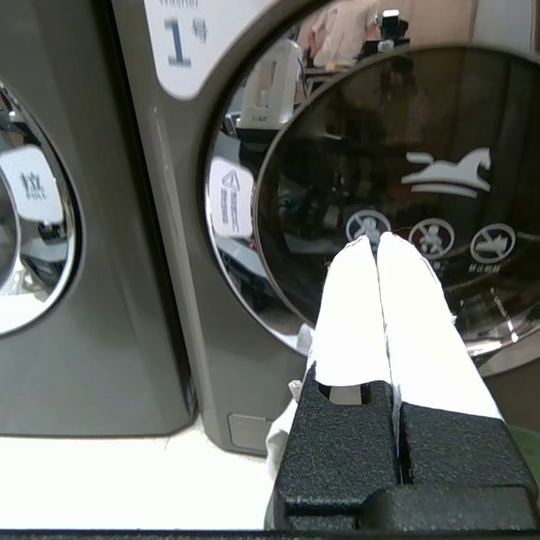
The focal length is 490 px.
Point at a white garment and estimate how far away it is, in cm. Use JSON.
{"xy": [337, 31], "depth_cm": 42.5}
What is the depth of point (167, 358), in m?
0.822
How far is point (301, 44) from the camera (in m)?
0.434
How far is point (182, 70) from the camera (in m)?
0.458
